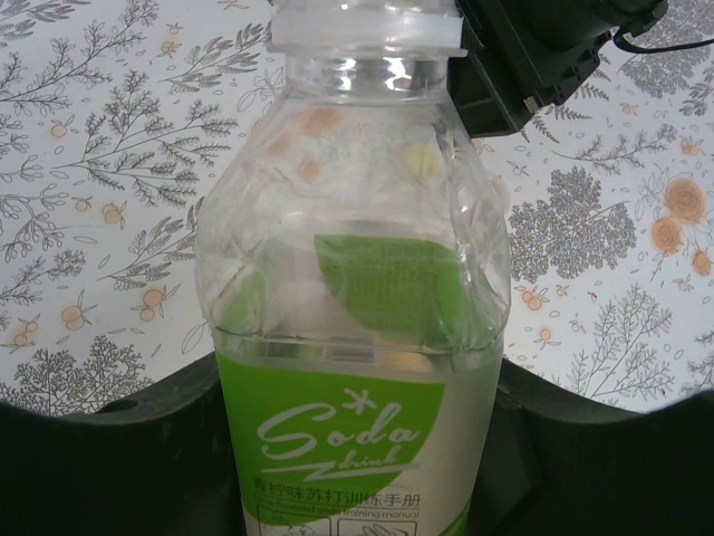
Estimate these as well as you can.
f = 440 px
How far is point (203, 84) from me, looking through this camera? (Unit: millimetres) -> 314 mm
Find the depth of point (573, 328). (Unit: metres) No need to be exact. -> 0.33 m
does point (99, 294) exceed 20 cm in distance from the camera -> yes
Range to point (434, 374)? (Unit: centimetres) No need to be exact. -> 7 cm
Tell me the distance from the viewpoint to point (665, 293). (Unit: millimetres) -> 352 mm
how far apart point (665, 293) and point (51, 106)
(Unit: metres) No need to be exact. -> 0.48 m
